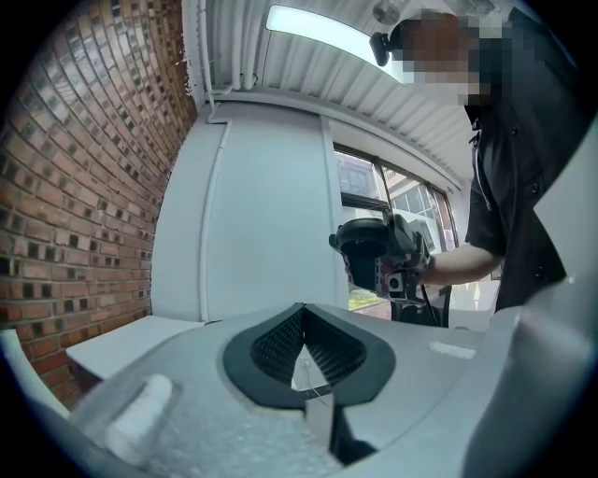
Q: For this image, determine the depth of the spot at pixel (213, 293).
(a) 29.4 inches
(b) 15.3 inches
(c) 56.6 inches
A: (a)
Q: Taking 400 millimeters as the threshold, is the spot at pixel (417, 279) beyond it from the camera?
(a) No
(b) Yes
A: (a)
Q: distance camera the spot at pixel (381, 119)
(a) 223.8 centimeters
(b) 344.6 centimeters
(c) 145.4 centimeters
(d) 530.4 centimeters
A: (c)
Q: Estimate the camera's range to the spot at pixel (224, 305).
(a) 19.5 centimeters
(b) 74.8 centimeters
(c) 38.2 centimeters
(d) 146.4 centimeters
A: (b)
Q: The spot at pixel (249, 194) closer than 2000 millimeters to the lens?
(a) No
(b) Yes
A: (b)
